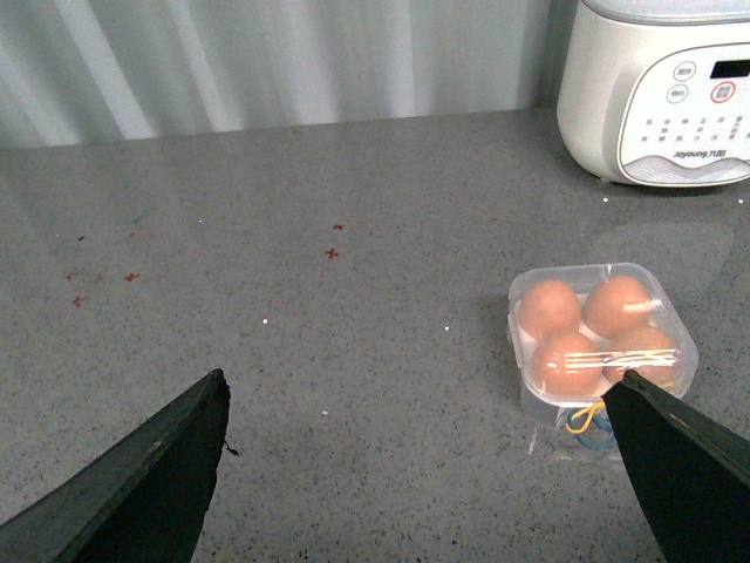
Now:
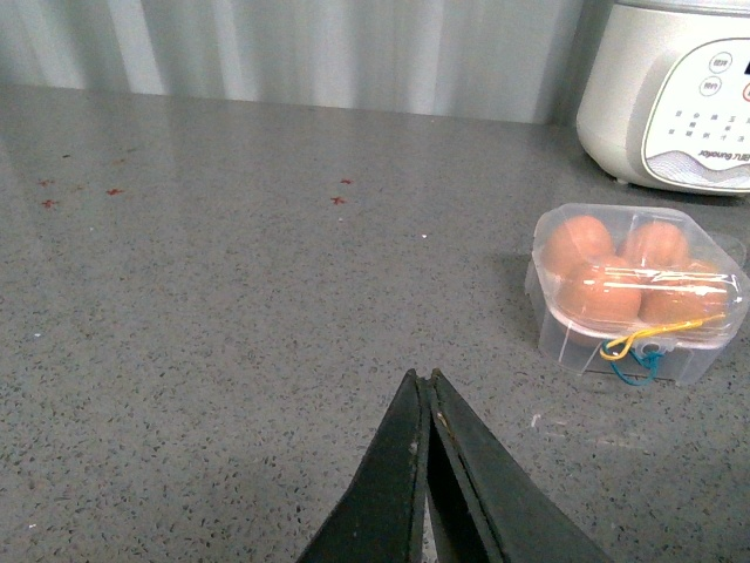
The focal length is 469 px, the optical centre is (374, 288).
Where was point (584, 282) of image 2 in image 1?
[547, 364]
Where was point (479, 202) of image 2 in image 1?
[465, 232]
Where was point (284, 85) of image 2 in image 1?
[266, 109]
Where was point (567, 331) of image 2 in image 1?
[539, 399]
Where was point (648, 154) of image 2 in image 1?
[624, 161]
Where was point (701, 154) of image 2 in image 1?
[676, 155]
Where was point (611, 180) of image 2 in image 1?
[594, 178]
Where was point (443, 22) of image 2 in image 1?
[413, 25]
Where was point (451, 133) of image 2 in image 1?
[436, 138]
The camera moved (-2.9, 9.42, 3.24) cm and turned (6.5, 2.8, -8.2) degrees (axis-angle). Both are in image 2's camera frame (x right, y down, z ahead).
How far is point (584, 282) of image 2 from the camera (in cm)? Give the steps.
In image 1: (547, 364)
Lens distortion: small
Corrected for the turn = (547, 364) rotated by (-6.5, -2.8, 8.2) degrees = (509, 441)
Shift in y = 441 - 282 = 159 px
Pixels from centre = 441 - 288 = 153 px
Depth = (focal length * move down - pixels from centre * move ahead) / shift = (469 * 9.42 - 153 * 3.24) / 159 = (4417.98 - 495.72) / 159 = 3922.26 / 159 = 24.7 cm
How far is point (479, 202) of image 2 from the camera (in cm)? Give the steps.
In image 1: (465, 232)
Lens distortion: small
Corrected for the turn = (465, 232) rotated by (-6.5, -2.8, 8.2) degrees = (444, 297)
Shift in y = 297 - 202 = 95 px
Pixels from centre = 297 - 288 = 9 px
Depth = (focal length * move down - pixels from centre * move ahead) / shift = (469 * 9.42 - 9 * 3.24) / 95 = (4417.98 - 29.16) / 95 = 4388.82 / 95 = 46.2 cm
